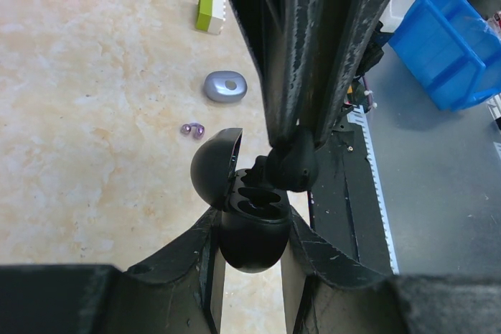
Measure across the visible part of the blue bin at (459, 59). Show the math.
Physical span ≈ 18.4 cm
Edges: (418, 80), (486, 23)
Span in the image = √((486 - 418)² + (80 - 23)²) = 89 px
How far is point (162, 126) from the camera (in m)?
0.405
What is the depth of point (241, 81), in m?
0.456
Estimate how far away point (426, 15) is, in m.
0.608
